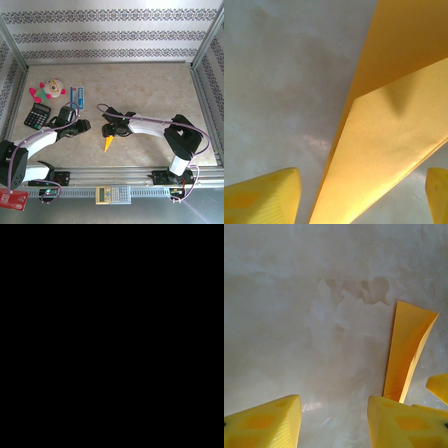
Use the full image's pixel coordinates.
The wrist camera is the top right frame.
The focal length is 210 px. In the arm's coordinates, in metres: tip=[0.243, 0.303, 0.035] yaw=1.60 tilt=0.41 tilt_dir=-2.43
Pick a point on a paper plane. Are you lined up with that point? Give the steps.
Paper plane: at (414, 103)
Spot straight below the gripper: (373, 159)
Offset right in the picture ~ 0.021 m
Offset up in the picture ~ 0.032 m
Picture right, in the arm's axes = (cos(yaw), sin(yaw)) = (cos(1.60), sin(1.60)) = (-0.029, 1.000)
Picture up, in the arm's axes = (-sin(yaw), cos(yaw)) = (-1.000, -0.029)
Move = offset right * picture right + offset up * picture up = 0.021 * (-0.029, 1.000) + 0.032 * (-1.000, -0.029) = (-0.033, 0.020) m
New position = tip + move = (0.243, 0.303) + (-0.033, 0.020) = (0.210, 0.323) m
Distance to move = sqrt((-0.033)**2 + 0.020**2) = 0.039 m
Lined up (within 0.02 m)? 0.039 >= 0.02, so no
